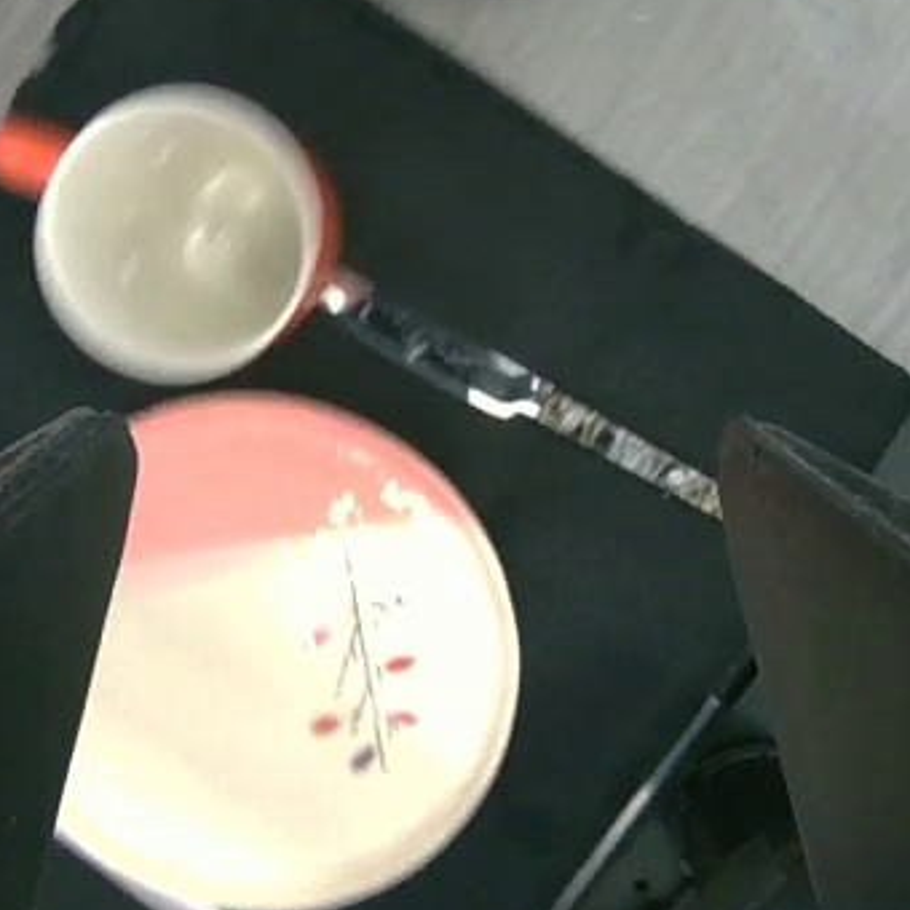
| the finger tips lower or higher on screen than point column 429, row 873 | higher |
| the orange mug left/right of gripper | left |
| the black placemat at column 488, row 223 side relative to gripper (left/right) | right |
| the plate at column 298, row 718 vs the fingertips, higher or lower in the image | lower |
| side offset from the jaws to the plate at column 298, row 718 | 6 cm to the left |
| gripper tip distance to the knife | 26 cm |
